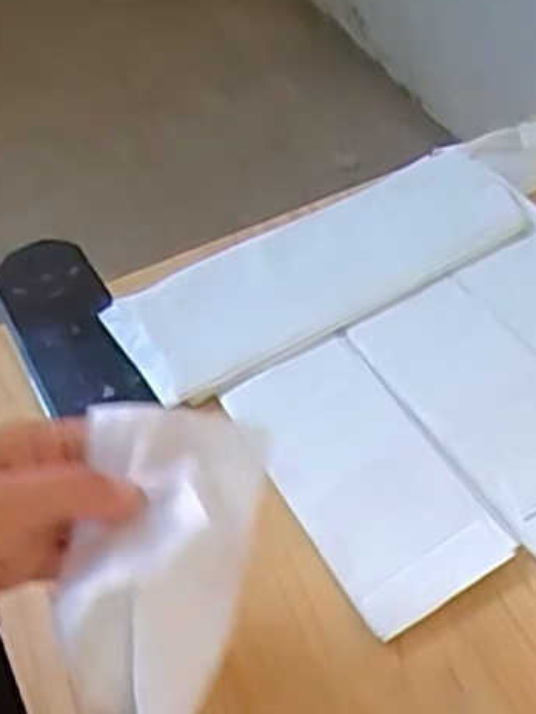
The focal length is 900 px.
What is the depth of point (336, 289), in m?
0.557
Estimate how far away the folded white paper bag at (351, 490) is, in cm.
46.7
